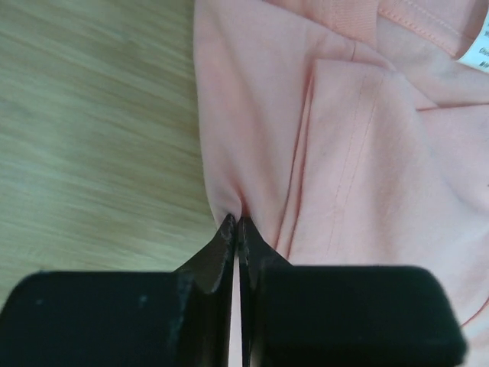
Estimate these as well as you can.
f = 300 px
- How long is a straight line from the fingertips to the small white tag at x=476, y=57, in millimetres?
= 143
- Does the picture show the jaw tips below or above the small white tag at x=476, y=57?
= below
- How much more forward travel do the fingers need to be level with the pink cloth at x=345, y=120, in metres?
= 0.037
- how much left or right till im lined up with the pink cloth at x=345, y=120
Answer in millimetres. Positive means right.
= 53
